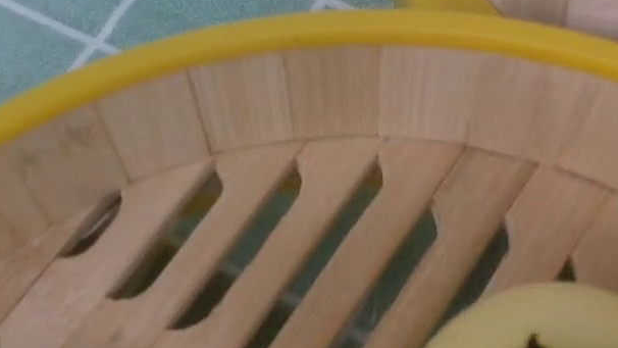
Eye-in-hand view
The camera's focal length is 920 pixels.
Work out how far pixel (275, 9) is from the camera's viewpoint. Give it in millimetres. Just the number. 265
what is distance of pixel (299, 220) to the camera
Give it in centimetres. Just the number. 19.3
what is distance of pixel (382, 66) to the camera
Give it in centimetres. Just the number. 19.1
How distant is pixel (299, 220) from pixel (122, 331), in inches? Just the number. 1.7
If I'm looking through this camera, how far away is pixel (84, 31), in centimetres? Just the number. 27.1
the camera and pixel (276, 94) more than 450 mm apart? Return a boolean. false
